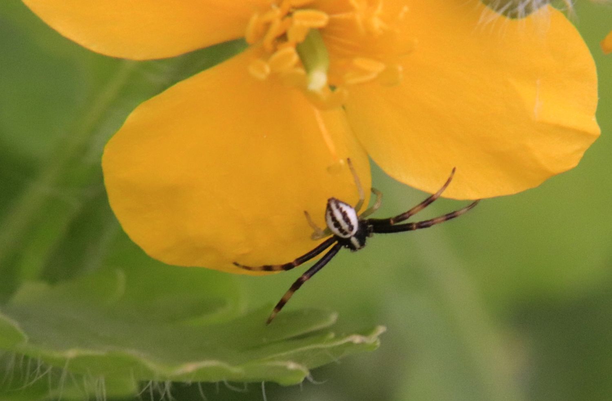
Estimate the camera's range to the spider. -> Approx. 2.3 in
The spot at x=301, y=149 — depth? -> Approx. 1.9 in
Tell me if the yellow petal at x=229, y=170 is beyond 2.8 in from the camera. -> No
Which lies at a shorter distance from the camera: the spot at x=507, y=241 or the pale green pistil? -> The pale green pistil
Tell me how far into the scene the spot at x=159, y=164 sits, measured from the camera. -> Approx. 1.8 in
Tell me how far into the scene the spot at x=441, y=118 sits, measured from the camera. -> Approx. 1.9 in
